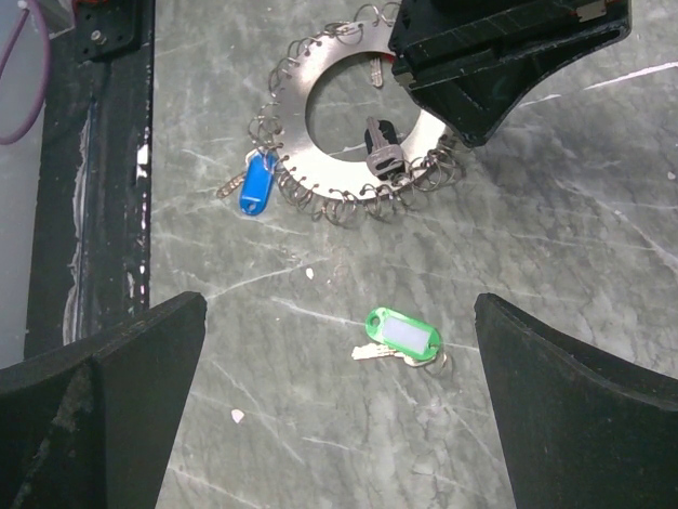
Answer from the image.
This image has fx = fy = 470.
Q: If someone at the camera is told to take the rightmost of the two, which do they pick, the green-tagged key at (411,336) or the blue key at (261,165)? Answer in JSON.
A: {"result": "the green-tagged key"}
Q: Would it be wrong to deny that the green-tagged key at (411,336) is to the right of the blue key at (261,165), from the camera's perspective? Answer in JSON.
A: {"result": "yes"}
